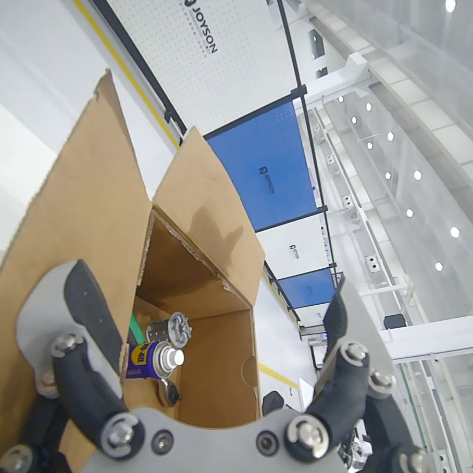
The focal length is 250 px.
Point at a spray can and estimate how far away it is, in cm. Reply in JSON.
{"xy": [153, 359], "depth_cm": 27.9}
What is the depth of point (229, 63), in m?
1.856
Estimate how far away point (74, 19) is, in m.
1.375
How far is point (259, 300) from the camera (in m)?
3.624
